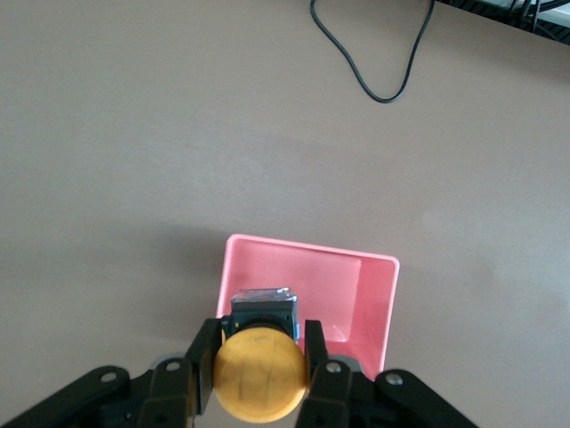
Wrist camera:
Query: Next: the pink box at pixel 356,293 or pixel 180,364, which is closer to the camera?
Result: pixel 180,364
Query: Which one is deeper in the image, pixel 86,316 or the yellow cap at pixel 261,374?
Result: pixel 86,316
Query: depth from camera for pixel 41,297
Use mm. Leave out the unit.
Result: 320
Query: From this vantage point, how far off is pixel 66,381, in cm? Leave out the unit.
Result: 32.4
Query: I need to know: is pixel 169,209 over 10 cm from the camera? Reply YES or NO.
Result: YES.
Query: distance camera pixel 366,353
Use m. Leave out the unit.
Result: 0.324
